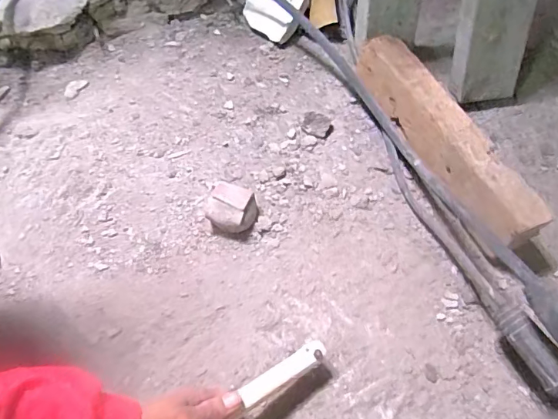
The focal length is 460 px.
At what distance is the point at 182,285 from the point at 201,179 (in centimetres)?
14.7

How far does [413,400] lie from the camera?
1.549 ft

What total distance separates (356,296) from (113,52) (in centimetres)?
54.2

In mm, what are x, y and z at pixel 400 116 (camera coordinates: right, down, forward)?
(161, -124, 613)

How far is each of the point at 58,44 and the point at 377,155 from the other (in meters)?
0.522

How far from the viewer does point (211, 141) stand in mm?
645

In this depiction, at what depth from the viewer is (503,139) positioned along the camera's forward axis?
2.148 ft

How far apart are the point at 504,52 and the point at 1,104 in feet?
2.388

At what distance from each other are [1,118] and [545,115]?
794 mm

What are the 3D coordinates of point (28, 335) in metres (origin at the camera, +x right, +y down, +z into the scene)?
(-0.276, 0.139, 0.508)

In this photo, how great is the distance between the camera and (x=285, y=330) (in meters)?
0.508

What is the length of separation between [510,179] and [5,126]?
2.220 feet

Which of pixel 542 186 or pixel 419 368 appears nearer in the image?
pixel 419 368

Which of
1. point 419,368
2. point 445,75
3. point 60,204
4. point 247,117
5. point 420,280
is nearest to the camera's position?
point 419,368

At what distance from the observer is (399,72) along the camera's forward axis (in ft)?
1.954

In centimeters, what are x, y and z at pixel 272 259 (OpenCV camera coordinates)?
(-0.8, 6.0, 55.3)

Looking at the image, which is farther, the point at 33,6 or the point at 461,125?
the point at 33,6

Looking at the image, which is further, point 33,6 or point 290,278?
point 33,6

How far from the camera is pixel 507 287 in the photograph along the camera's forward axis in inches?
21.10

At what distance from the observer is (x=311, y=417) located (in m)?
0.460

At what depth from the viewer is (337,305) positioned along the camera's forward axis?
1.715ft

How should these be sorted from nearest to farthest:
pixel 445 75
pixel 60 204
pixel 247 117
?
pixel 60 204 < pixel 247 117 < pixel 445 75

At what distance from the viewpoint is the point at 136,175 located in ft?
2.025
